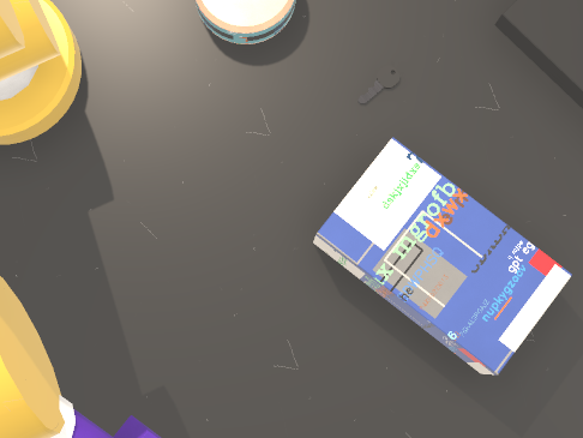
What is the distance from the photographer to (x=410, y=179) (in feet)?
2.287

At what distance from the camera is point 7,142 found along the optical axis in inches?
29.15

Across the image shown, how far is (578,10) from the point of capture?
2.475ft

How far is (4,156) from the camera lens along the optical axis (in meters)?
0.750

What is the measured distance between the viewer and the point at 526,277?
68.8cm

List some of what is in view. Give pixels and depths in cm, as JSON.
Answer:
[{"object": "box", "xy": [442, 258], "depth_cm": 68.8}]

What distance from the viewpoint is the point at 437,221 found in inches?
27.26

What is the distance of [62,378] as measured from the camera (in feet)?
2.373
